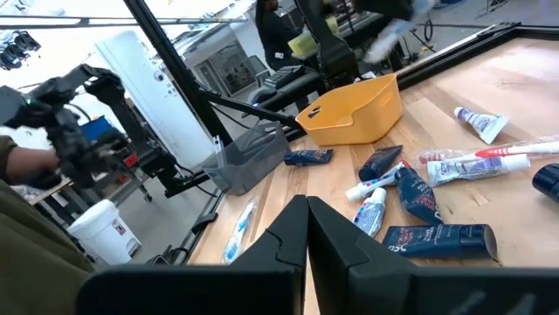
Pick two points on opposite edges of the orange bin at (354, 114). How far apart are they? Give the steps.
Real size ~ 20.9 cm
Edges: (304, 129), (400, 102)
Size in the image = sqrt((400 - 304)**2 + (129 - 102)**2) = 100 px
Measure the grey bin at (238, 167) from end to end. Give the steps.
Real size ~ 20.0 cm
Edges: (216, 183), (284, 134)
Size in the image = sqrt((284 - 216)**2 + (183 - 134)**2) = 84 px
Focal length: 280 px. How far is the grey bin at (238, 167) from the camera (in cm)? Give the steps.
Distance = focal length * real size / size in the image = 280 * 20.0 / 84 = 66.7 cm
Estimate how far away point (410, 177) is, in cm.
34.7
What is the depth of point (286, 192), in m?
0.55
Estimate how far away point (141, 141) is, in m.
0.84
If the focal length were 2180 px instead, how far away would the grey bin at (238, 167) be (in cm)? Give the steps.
Distance = focal length * real size / size in the image = 2180 * 20.0 / 84 = 519.0 cm
